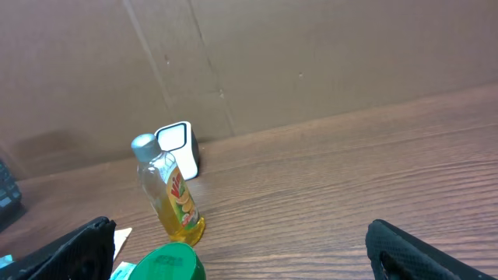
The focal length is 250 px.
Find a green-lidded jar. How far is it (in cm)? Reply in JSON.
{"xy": [172, 264], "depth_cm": 22.6}
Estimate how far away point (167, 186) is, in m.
0.317
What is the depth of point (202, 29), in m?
0.551
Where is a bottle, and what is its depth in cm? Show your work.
Pixel: (161, 180)
Opposite edges: (149, 198), (185, 181)
Apparent size = √((185 − 149)² + (198 − 181)²) = 40 px
Real size ≈ 4.9 cm
Distance from the camera = focal length × real size ÷ apparent size = 250 × 4.9 ÷ 40 = 30.6 cm
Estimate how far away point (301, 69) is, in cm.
56.5
